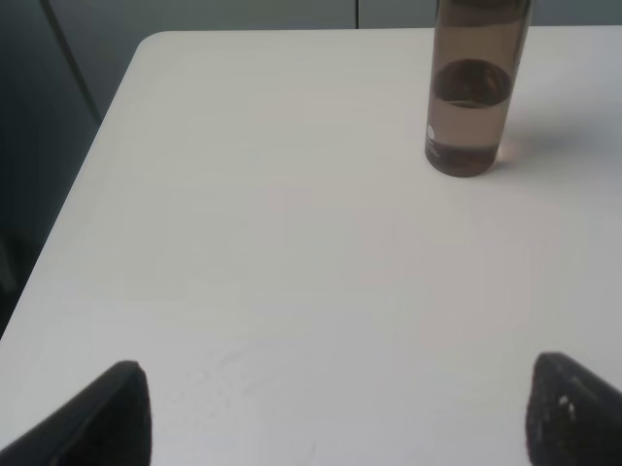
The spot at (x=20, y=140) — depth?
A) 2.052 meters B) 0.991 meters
B
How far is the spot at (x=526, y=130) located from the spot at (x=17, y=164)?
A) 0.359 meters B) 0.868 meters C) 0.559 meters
B
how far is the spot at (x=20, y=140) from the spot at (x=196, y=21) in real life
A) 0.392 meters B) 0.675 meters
A
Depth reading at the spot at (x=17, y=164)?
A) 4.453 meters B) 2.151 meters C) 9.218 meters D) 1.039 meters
D
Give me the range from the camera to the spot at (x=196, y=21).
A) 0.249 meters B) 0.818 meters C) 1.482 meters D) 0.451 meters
B
